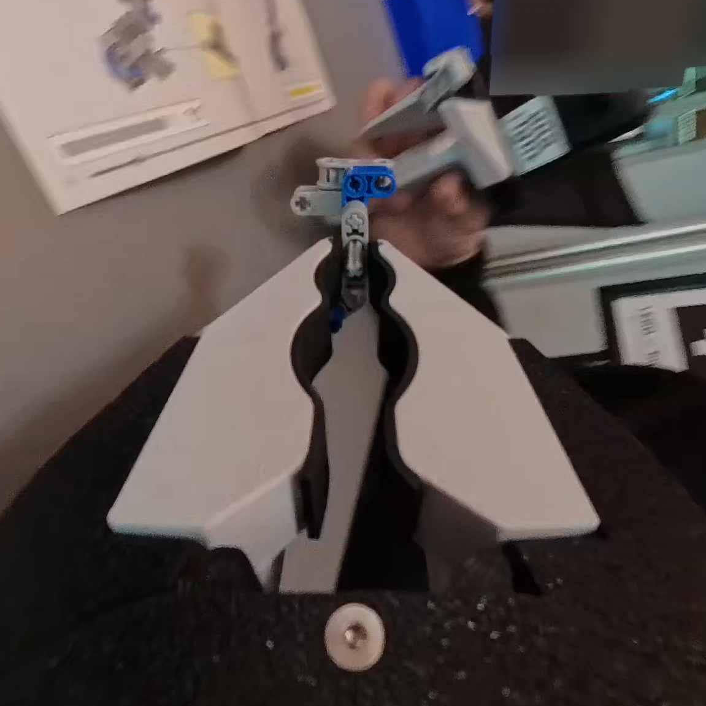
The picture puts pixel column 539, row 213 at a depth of 1139 millimeters.
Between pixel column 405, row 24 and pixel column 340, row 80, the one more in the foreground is pixel column 340, row 80.
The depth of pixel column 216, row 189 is 224 millimeters.
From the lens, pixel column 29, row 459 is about 142 millimeters away.
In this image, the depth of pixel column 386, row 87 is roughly 256 millimeters.
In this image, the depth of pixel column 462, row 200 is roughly 252 millimeters.
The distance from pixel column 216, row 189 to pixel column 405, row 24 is 522 millimeters.
